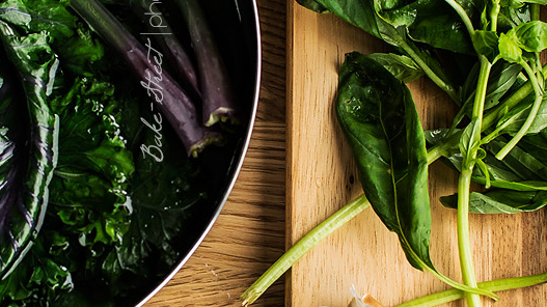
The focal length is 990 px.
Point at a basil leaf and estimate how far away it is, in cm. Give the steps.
Position in the image: (388, 151)
Endpoints: (354, 52), (424, 269)
Size in the image = √((424 − 354)² + (269 − 52)²) = 228 px
Physical size ≈ 8.4 cm
Distance = focal length × physical size / size in the image = 990 × 8.4 / 228 = 36.5 cm
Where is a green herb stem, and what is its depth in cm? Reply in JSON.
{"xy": [468, 258], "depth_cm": 37.1}
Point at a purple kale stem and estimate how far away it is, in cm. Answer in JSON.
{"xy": [130, 56], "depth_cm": 35.2}
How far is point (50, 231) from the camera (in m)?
0.35
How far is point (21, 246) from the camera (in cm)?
34.6
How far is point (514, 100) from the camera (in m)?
0.35
